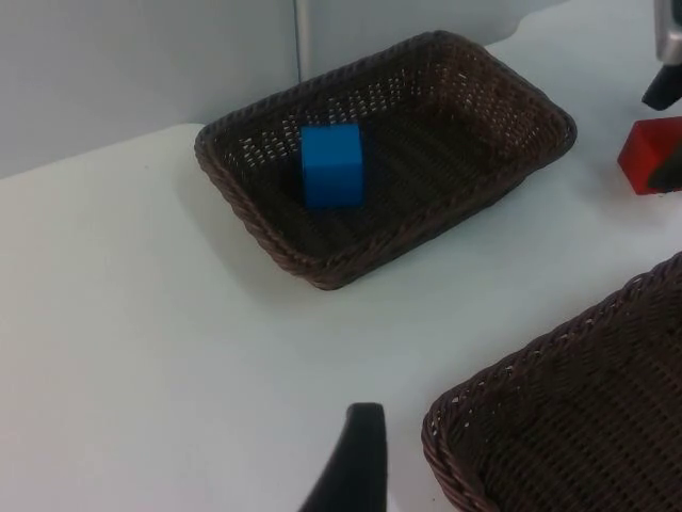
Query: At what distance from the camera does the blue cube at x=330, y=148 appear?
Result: 21.4 in
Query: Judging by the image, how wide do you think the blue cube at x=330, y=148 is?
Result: 1.9 in
